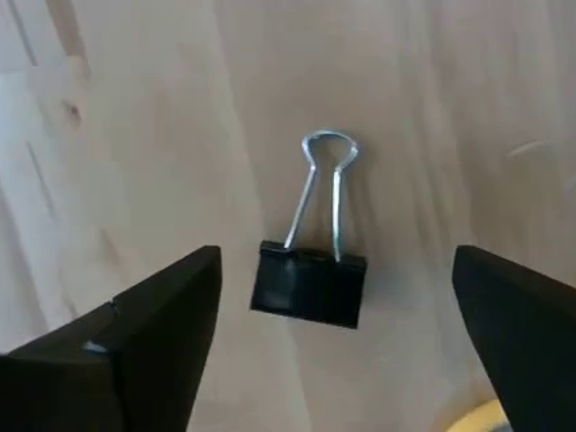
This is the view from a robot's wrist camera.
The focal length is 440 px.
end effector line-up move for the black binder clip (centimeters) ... left by 1, down by 2
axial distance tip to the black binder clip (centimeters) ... 2
